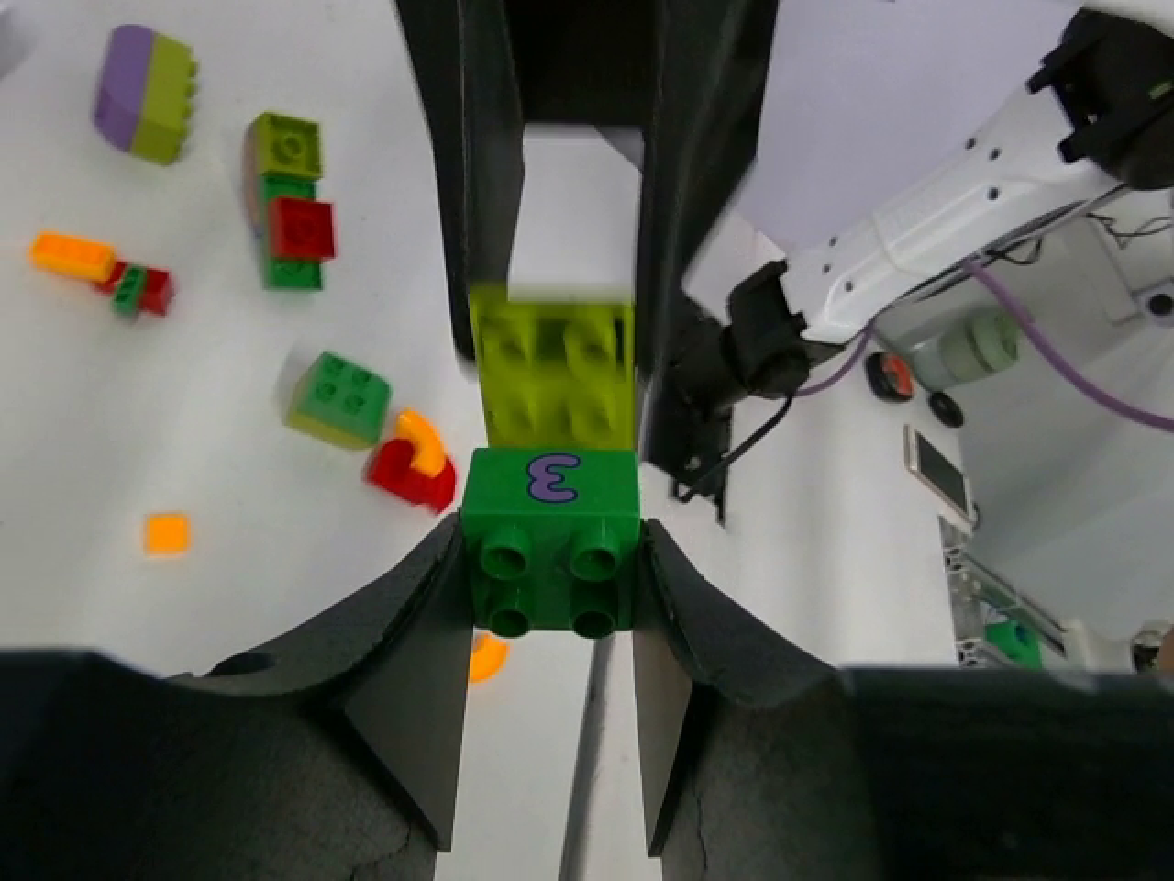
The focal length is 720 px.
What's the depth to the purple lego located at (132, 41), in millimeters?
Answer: 383 millimeters
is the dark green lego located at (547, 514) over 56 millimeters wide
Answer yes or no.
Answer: No
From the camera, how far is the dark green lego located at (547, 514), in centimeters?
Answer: 12.5 centimeters
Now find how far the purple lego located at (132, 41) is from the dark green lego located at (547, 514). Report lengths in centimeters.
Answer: 41.9 centimeters
